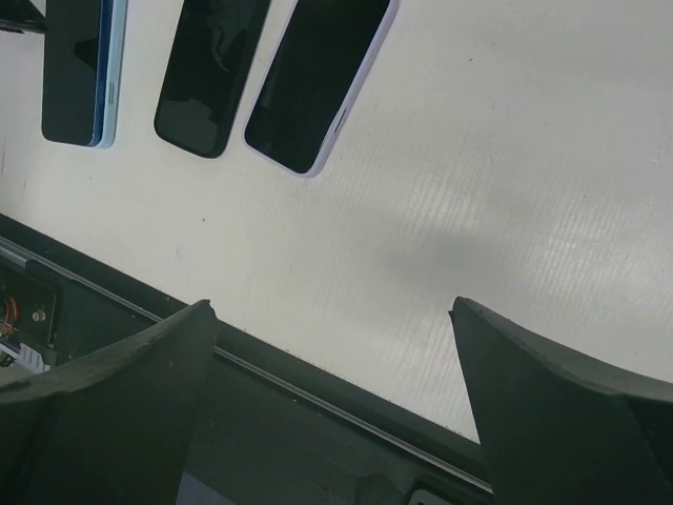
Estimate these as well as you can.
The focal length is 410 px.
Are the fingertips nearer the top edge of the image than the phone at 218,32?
no
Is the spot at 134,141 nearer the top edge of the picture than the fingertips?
yes
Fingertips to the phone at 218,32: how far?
0.289 metres
